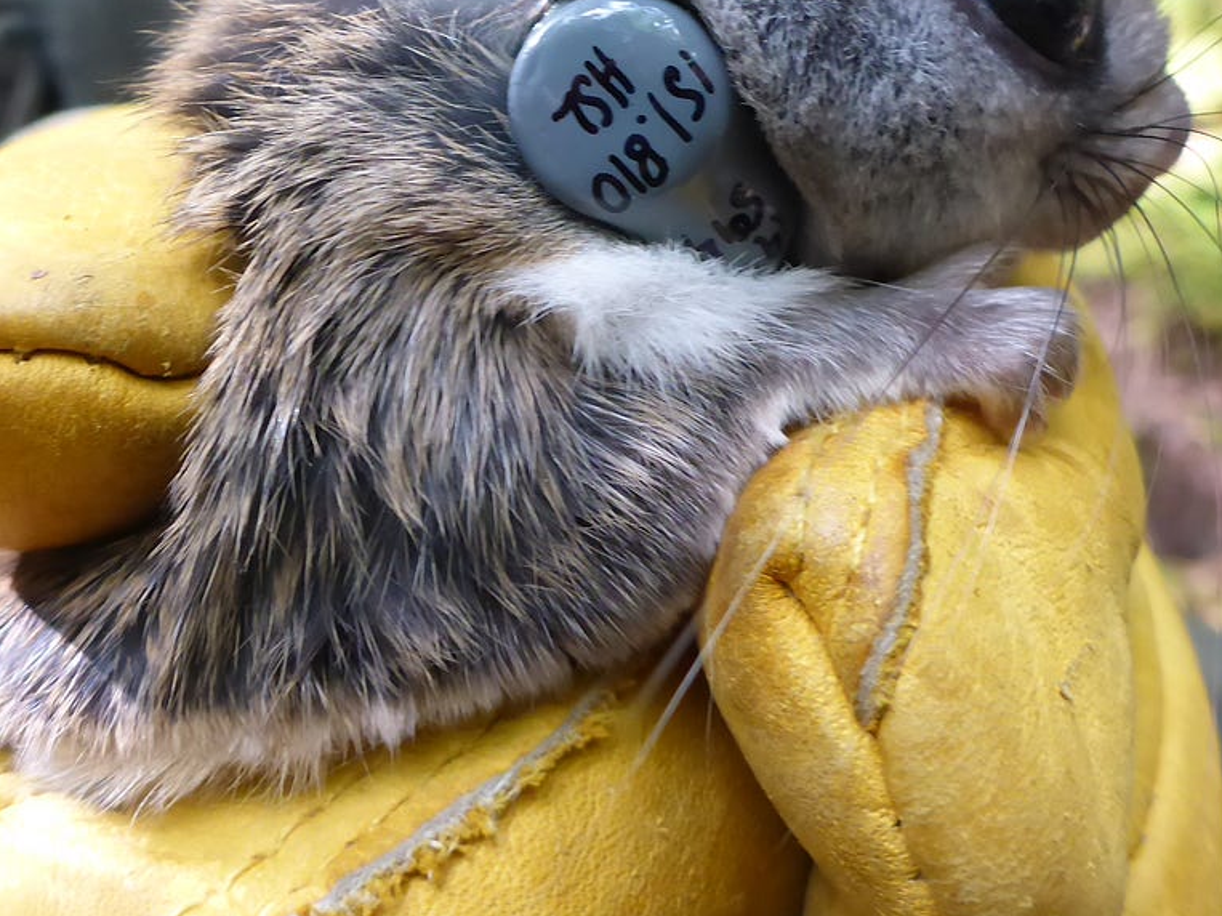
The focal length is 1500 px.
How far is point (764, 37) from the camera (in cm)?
10.1
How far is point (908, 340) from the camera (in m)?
0.10
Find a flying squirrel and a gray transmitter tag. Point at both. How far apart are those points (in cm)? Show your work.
Flying squirrel: pixel (553, 340), depth ~ 9.7 cm
Gray transmitter tag: pixel (649, 127), depth ~ 9.5 cm
Gap in the image plane ~ 1.5 cm
Depth gap = 9.7 - 9.5 = 0.2 cm
Total distance = sqrt(gap in the image plane**2 + depth gap**2) = sqrt(1.5**2 + 0.2**2) = 1.5 cm
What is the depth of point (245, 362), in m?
0.10
